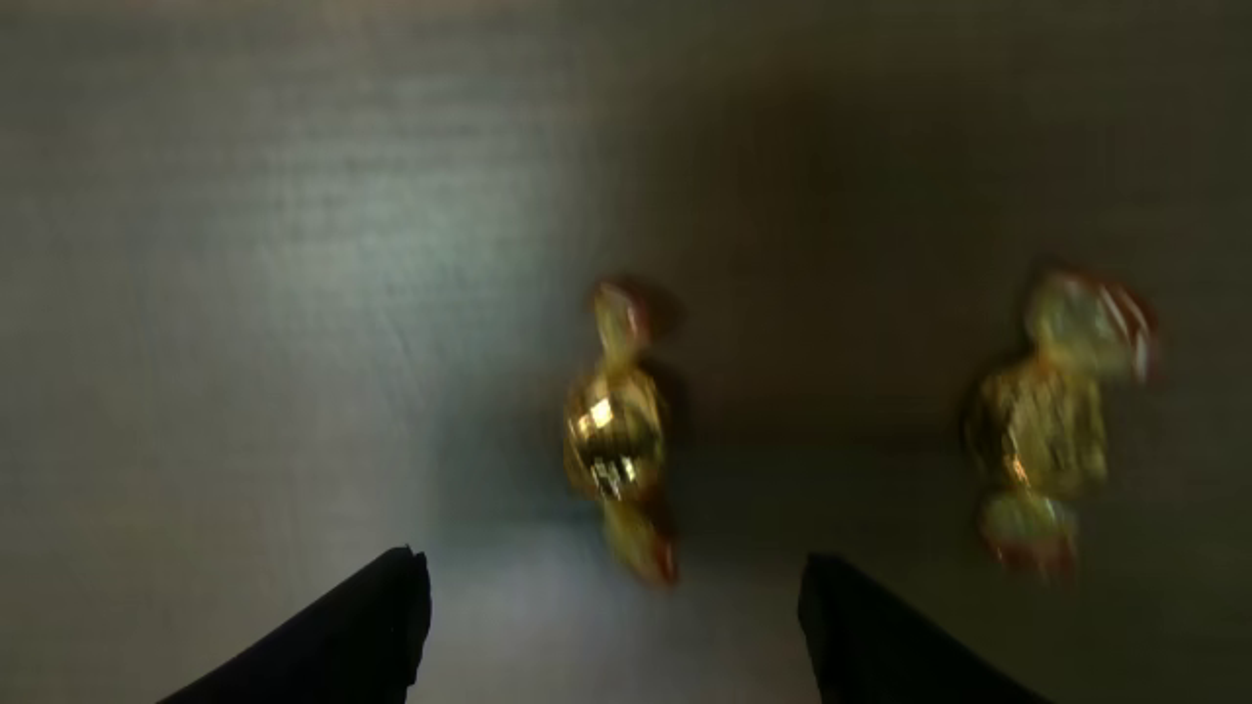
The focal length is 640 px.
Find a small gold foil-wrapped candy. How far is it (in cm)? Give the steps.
Pixel: (1037, 421)
Endpoints: (995, 552), (1102, 283)
Size in pixels = sqrt((1102 - 995)^2 + (552 - 283)^2) = 289 px
Physical size: about 5.6 cm
Distance from the camera = focal length * physical size / size in pixels = 640 * 5.6 / 289 = 12.4 cm
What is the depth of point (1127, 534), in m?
0.130
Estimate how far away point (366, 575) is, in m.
0.082
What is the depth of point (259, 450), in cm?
12.7
